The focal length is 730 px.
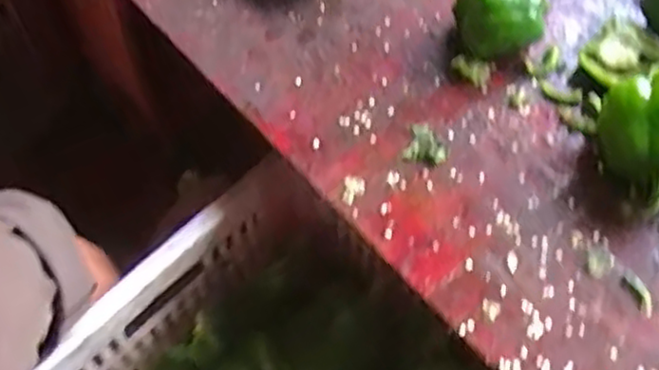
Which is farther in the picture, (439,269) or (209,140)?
(209,140)

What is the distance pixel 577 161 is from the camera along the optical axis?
58.7cm

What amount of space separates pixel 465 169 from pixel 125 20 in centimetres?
56.5

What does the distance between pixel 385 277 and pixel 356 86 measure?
6.96 inches

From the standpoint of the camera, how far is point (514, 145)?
59.2cm

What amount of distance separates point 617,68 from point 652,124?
0.332 ft

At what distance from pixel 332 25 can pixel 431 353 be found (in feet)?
0.99

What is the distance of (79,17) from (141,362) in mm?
483

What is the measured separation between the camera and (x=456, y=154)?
1.919 ft

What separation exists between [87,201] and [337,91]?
0.57 metres

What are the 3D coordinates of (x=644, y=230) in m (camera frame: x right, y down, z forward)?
(0.234, 0.033, 0.537)

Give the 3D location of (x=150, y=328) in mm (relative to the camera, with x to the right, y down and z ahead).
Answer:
(-160, 128, 661)

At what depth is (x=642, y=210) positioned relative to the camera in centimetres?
53.4

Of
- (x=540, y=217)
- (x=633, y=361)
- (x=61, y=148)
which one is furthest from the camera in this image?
(x=61, y=148)

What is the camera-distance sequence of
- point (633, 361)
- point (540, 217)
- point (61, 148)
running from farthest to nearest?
point (61, 148) → point (540, 217) → point (633, 361)

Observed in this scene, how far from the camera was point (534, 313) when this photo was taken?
0.51 meters

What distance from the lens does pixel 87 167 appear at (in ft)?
3.40

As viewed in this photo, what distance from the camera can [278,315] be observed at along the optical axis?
67.7 centimetres

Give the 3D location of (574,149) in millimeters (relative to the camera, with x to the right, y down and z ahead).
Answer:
(202, -29, 594)

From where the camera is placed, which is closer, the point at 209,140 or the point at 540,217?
the point at 540,217

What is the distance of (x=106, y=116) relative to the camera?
3.341ft

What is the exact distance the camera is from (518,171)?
0.58 meters

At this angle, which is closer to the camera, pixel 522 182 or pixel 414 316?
pixel 522 182
